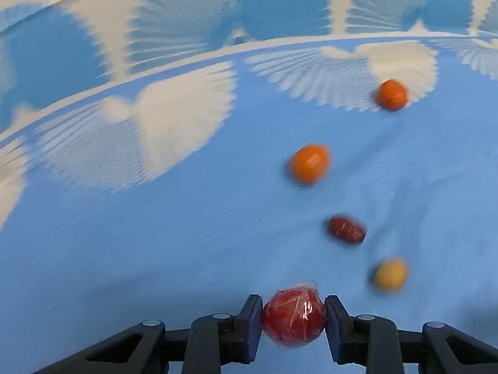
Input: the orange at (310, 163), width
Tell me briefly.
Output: The orange at (310, 163): about 36 millimeters.
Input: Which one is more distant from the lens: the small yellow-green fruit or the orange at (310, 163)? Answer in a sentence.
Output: The orange is deeper.
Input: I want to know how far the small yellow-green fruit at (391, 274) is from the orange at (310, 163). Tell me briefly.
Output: Approximately 119 millimeters.
